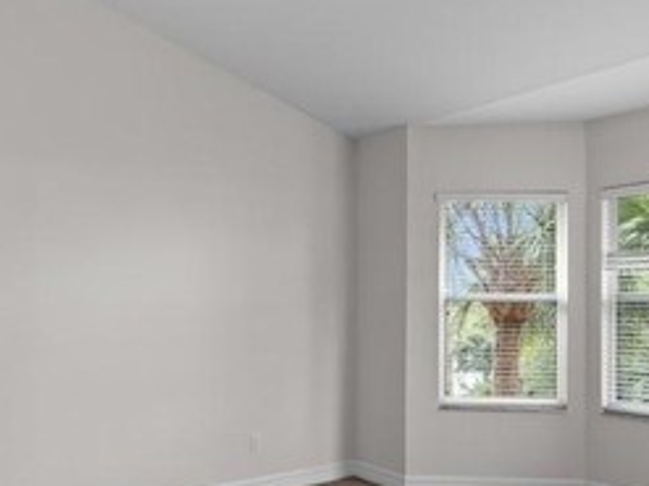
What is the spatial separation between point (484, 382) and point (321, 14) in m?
2.66

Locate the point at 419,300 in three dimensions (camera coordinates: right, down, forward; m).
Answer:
(0.67, 0.42, 5.33)

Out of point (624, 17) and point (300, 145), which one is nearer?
point (624, 17)

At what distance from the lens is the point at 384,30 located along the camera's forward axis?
14.0ft

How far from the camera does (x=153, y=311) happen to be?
475cm

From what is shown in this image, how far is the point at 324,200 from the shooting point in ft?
18.6

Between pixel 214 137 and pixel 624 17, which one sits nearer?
pixel 624 17

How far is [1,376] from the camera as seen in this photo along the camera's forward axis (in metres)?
4.14

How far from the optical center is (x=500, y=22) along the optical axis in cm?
393

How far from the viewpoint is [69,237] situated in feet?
14.6

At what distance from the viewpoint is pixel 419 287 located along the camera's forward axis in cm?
533

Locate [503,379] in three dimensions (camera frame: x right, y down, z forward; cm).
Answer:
(124, 96, 522)

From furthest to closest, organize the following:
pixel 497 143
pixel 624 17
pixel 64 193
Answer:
pixel 497 143 → pixel 64 193 → pixel 624 17

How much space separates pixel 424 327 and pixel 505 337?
0.57m

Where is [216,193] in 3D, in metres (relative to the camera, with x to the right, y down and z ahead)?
(-0.70, -0.31, 5.10)

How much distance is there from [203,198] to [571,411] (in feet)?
9.24

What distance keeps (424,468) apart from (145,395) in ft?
6.42

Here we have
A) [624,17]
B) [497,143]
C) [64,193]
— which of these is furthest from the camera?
[497,143]

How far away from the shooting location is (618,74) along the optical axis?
4.19 m

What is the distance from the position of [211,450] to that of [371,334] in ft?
4.67

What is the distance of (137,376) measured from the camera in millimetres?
4659

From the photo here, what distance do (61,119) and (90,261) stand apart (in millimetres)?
813
